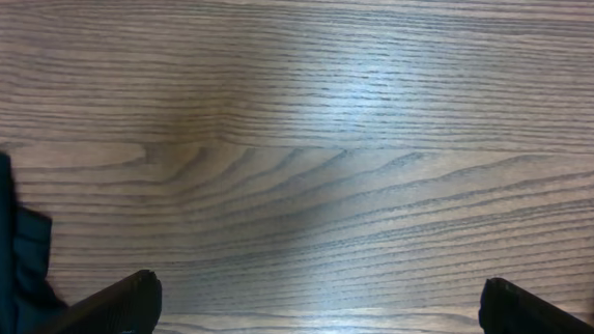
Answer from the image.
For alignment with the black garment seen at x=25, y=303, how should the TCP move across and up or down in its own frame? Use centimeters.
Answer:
The in-plane displacement from the gripper axis to the black garment seen at x=25, y=303 amounts to 19.3 cm left and 10.0 cm down.
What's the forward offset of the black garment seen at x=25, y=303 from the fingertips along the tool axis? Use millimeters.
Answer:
Roughly 85 mm ahead of the tips.
